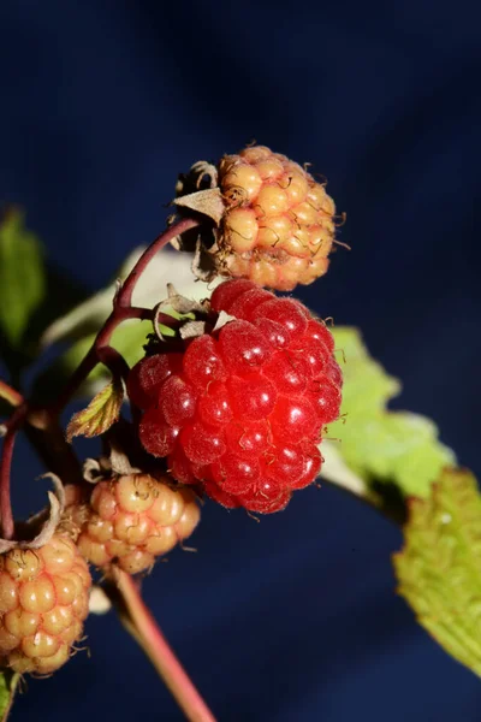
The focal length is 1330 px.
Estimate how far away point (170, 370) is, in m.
0.095
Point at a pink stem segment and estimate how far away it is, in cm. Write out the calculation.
Position in the image: (122, 312)
Edge pixels: (54, 413), (186, 218)
Span in the image = √((186 − 54)² + (413 − 218)²) = 235 px
Real span ≈ 1.8 cm
Distance from the camera = focal length × real span / span in the image = 1330 × 1.8 / 235 = 10.2 cm
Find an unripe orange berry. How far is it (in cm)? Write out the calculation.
Position in the image: (272, 220)
Edge pixels: (250, 147), (292, 288)
Span in the image = √((292 − 250)² + (288 − 147)²) = 147 px
Real span ≈ 1.1 cm
Distance from the camera = focal length × real span / span in the image = 1330 × 1.1 / 147 = 10.0 cm
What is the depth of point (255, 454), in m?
0.095
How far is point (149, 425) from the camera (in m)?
0.096
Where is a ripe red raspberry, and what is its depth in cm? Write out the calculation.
Position in the image: (243, 401)
Edge pixels: (202, 485), (291, 300)
Span in the image = √((291 − 202)² + (485 − 300)²) = 205 px
Real span ≈ 1.5 cm
Distance from the camera = focal length × real span / span in the image = 1330 × 1.5 / 205 = 9.7 cm
